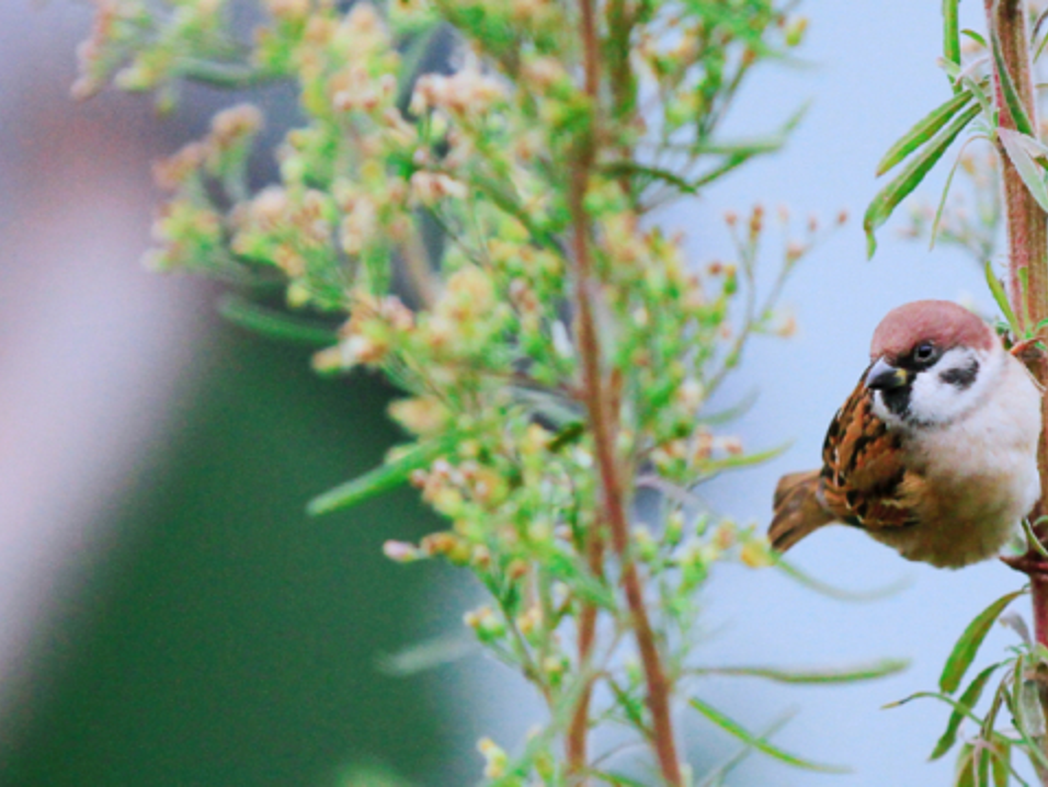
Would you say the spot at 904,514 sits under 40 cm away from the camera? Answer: No.
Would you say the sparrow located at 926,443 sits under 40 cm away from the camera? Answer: No.
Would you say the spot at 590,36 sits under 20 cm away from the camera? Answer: No.
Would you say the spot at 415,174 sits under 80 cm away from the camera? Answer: Yes.
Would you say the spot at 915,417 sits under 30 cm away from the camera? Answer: No.
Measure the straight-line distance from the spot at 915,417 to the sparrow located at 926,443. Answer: 0.8 cm.
